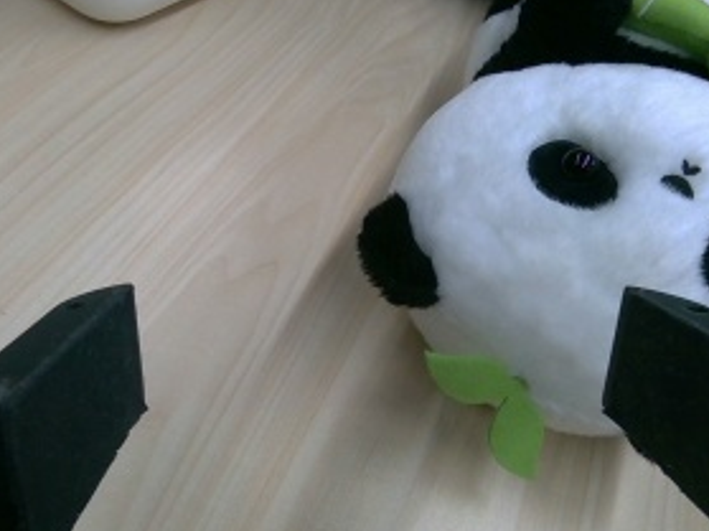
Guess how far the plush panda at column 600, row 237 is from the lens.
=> 15.5 cm
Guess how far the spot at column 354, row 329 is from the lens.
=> 23.6 cm
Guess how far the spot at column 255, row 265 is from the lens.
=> 24.6 cm
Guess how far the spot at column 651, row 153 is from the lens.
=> 16.0 cm
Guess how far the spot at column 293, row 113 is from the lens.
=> 30.5 cm
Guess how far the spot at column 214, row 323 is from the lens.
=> 22.7 cm
